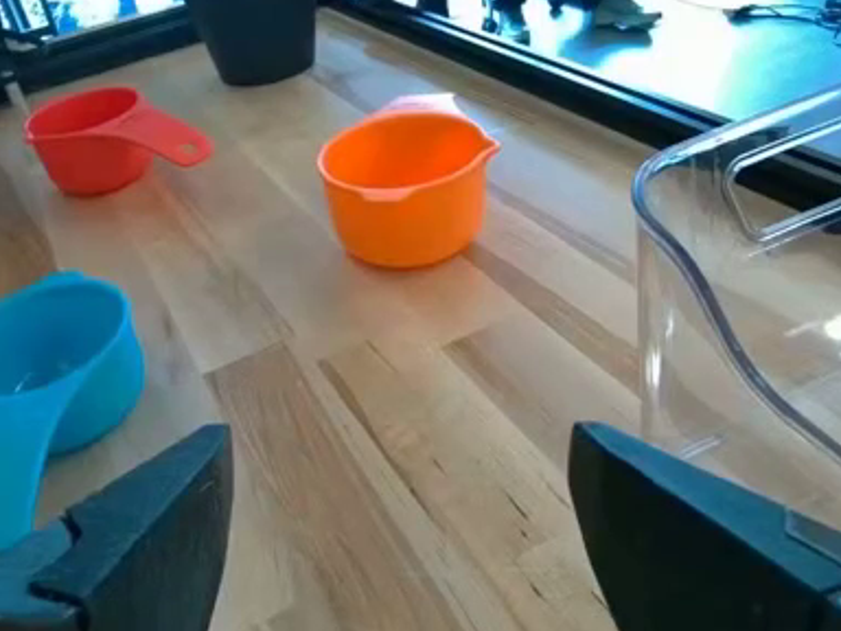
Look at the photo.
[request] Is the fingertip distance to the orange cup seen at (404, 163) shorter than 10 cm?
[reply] no
